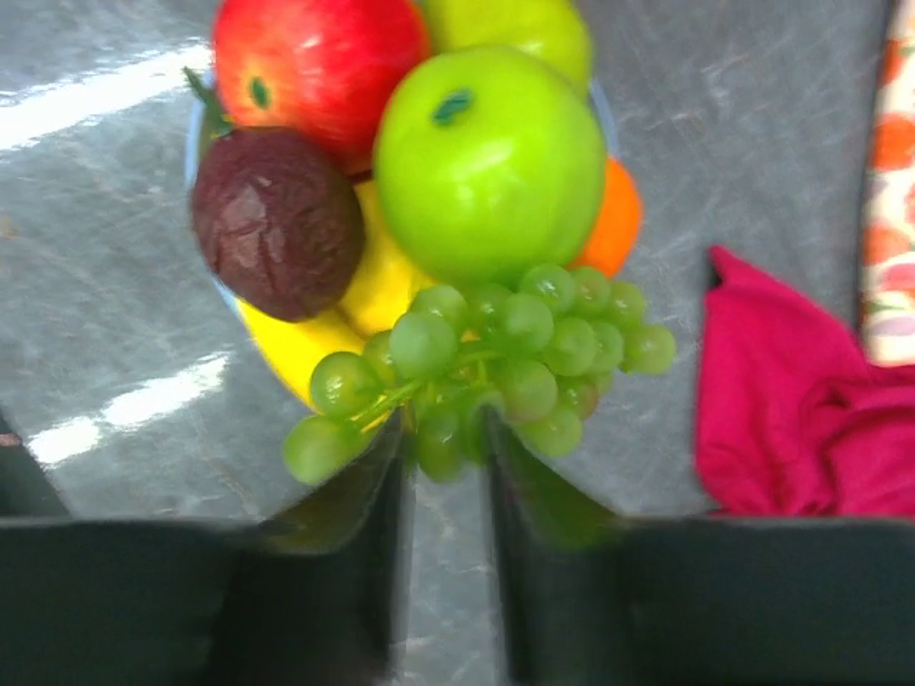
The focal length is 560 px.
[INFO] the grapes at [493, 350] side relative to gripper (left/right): Right.
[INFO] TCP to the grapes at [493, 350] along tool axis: 2.0 centimeters.
